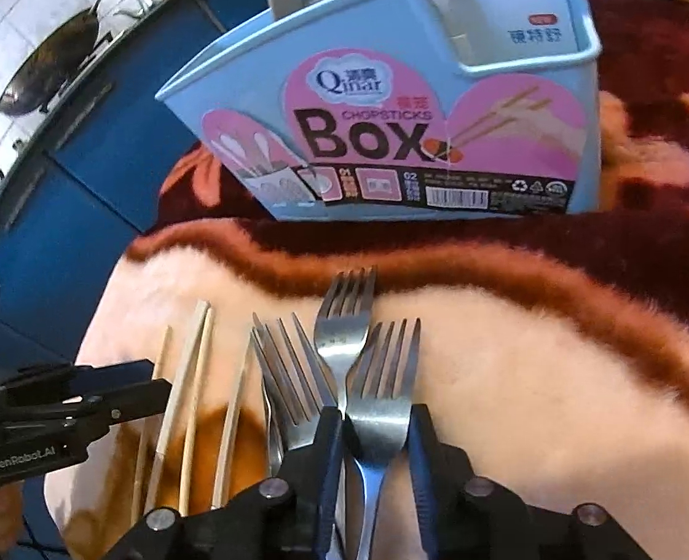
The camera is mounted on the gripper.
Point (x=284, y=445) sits 13.2 cm from the camera.
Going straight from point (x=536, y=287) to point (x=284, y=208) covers 14.5 cm.
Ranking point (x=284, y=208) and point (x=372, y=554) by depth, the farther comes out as point (x=284, y=208).
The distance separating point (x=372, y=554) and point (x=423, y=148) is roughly 14.5 cm.
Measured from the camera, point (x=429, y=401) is 12.1 cm away.
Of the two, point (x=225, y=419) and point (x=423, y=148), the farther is point (x=225, y=419).
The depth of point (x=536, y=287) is 12.3 cm.
